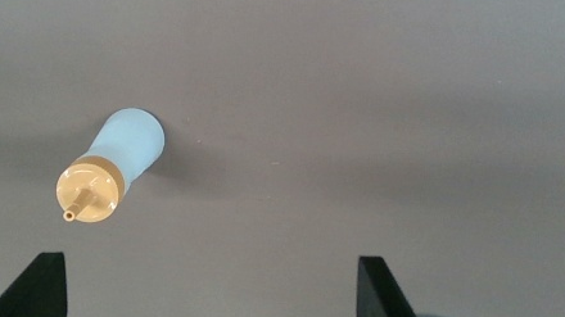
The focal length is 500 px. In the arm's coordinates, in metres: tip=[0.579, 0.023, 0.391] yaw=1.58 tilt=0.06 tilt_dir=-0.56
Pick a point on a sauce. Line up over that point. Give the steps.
Sauce: at (111, 168)
Where the gripper would land: (247, 79)
Offset right in the image ~ -0.111 m
Offset up in the image ~ -0.053 m
Image right, in the arm's axes = (cos(yaw), sin(yaw)) = (cos(1.58), sin(1.58)) = (-0.009, 1.000)
Image up, in the arm's axes = (-sin(yaw), cos(yaw)) = (-1.000, -0.009)
Move = offset right * image right + offset up * image up = -0.111 * (-0.009, 1.000) + (-0.053) * (-1.000, -0.009) = (0.054, -0.111) m
Goal = tip + move = (0.579, 0.023) + (0.054, -0.111) = (0.633, -0.088) m
Length of the move = sqrt(0.054**2 + (-0.111)**2) = 0.123 m
Lined up before moving (within 0.02 m)? 0.123 >= 0.02, so no
